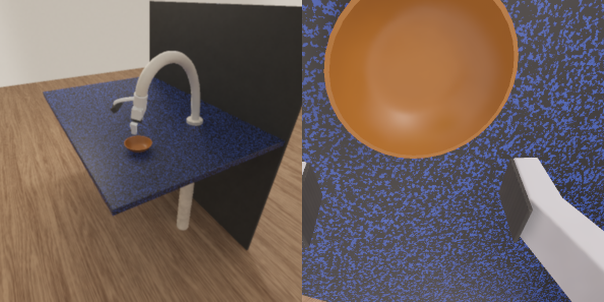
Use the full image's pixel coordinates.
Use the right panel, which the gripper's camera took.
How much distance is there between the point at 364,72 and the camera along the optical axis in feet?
0.637

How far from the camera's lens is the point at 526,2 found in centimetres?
21.0

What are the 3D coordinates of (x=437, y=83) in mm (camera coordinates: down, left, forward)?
(-53, 12, 220)

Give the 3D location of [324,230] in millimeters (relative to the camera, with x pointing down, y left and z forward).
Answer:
(81, 131, 279)

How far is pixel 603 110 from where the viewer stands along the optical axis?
0.294 metres

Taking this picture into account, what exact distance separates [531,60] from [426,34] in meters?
0.093

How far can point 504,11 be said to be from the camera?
0.572 feet

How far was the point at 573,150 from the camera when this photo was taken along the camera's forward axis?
1.034 ft

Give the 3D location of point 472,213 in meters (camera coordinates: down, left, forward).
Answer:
(0.070, -0.021, 0.328)

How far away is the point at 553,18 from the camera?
0.224 m

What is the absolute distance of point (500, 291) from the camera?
0.450 m

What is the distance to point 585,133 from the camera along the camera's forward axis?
12.04 inches

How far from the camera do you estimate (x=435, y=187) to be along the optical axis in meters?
0.289
